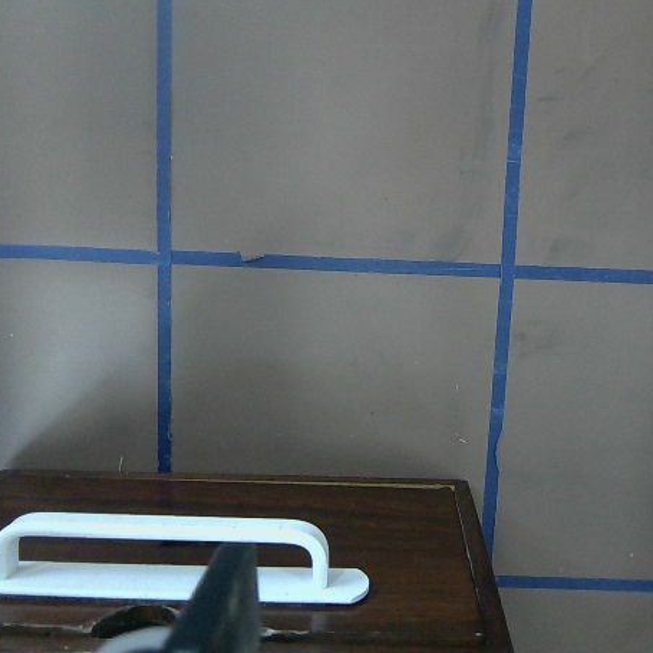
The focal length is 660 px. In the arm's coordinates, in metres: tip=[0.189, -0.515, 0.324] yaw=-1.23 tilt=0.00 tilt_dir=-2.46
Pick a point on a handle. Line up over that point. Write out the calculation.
Handle: at (48, 524)
Where the gripper would land: (424, 346)
Error right in the image ≈ -0.192 m
Error up in the image ≈ -0.062 m
Image right, in the arm's axes = (cos(yaw), sin(yaw)) = (cos(-1.23), sin(-1.23)) = (0.334, -0.942)
Image up, in the arm's axes = (-sin(yaw), cos(yaw)) = (0.942, 0.334)
Move = error right × image right + error up × image up = -0.192 × (0.334, -0.942) + (-0.062) × (0.942, 0.334) = (-0.123, 0.160) m
New position = tip + move = (0.189, -0.515) + (-0.123, 0.160) = (0.066, -0.355) m
Length of the move = √((-0.123)² + 0.160²) = 0.202 m
Already lined up (within 0.02 m)? 0.202 ≥ 0.02, so no
